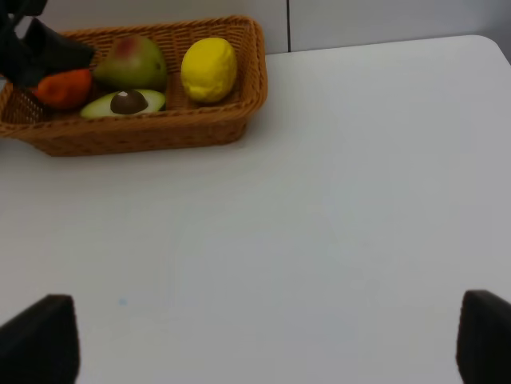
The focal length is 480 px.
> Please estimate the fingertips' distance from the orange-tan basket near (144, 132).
approx. 42.7 cm
